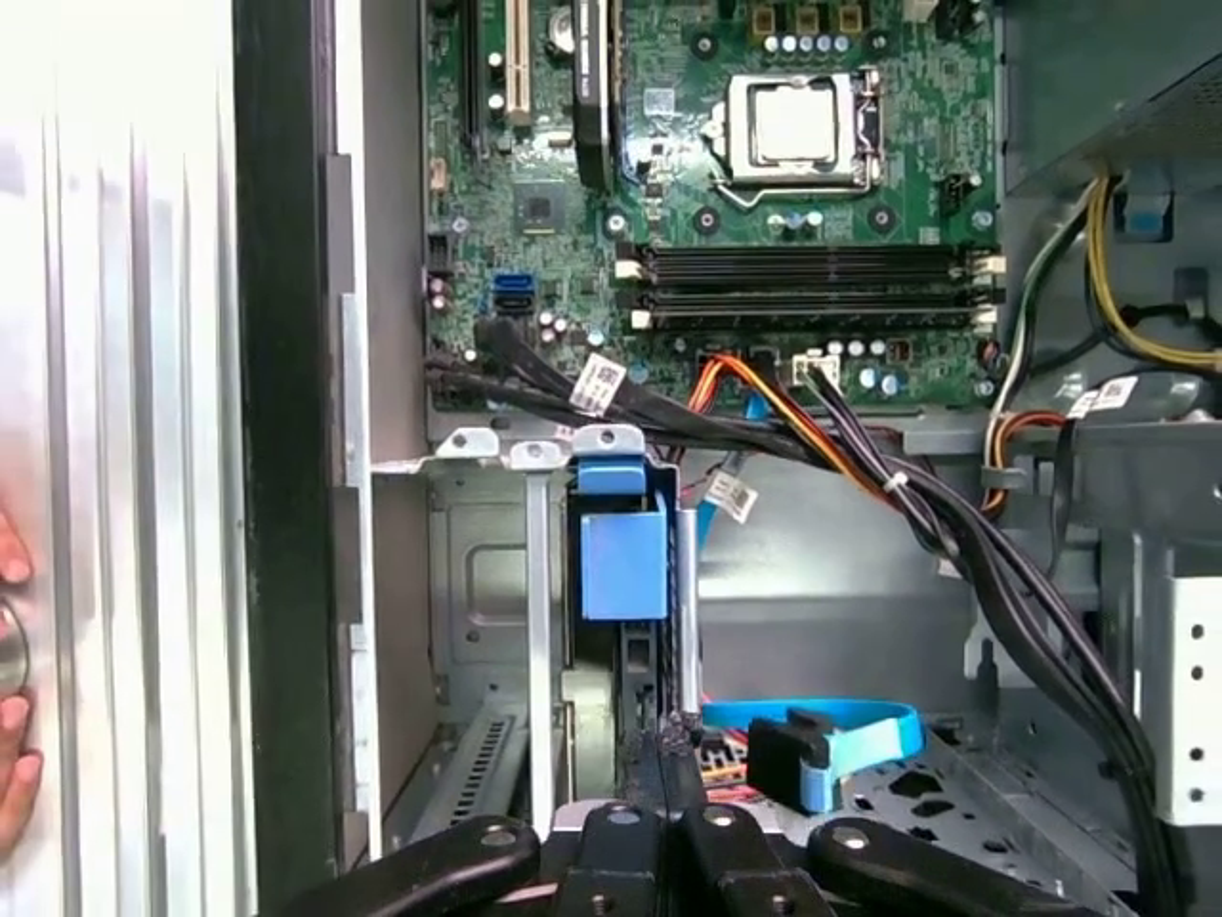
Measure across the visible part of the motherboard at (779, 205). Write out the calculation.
Real size ≈ 24.3 cm
Edges: (430, 205), (995, 205)
Size in pixels = 995 - 430 = 565 px
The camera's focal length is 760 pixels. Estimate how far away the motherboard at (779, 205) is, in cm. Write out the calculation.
Distance = focal length * real size / size in pixels = 760 * 24.3 / 565 = 32.7 cm
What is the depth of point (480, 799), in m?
0.25
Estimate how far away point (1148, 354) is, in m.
0.29
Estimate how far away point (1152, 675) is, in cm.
18.9
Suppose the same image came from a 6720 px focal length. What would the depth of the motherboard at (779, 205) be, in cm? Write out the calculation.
Distance = focal length * real size / size in pixels = 6720 * 24.3 / 565 = 289.0 cm
